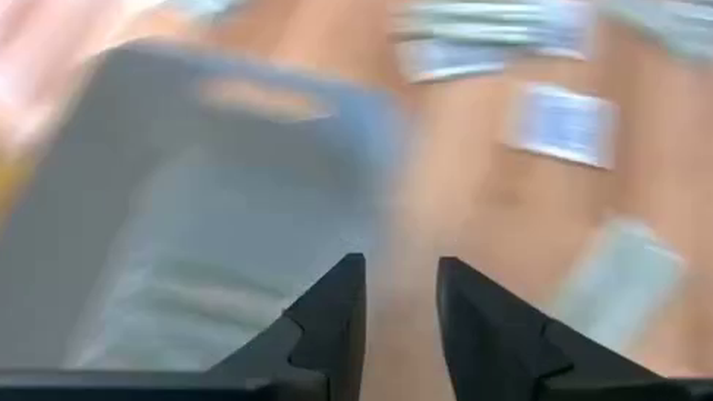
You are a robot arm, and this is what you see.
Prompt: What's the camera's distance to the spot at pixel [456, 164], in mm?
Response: 274 mm

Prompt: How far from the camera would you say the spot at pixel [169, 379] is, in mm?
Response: 35 mm

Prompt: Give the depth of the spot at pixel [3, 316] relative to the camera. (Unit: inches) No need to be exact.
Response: 7 in

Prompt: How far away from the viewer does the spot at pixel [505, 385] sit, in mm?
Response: 70 mm

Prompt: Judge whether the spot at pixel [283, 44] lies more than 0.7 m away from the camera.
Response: no

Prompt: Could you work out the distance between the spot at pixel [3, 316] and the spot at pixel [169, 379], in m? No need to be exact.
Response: 0.20 m

